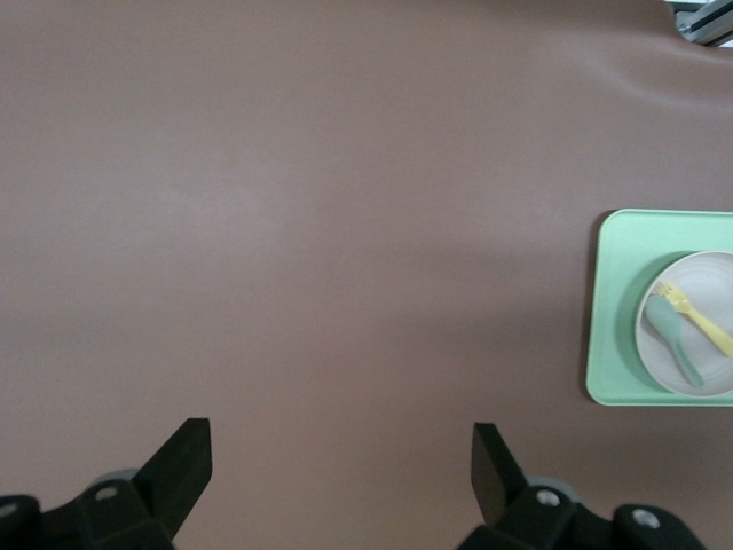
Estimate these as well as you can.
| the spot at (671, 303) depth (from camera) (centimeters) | 57.8 |
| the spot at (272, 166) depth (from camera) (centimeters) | 55.8 |
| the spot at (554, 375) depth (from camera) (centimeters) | 60.4 |
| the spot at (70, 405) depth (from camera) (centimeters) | 58.0 |
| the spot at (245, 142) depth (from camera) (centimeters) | 55.4 |
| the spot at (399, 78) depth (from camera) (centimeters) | 55.5 |
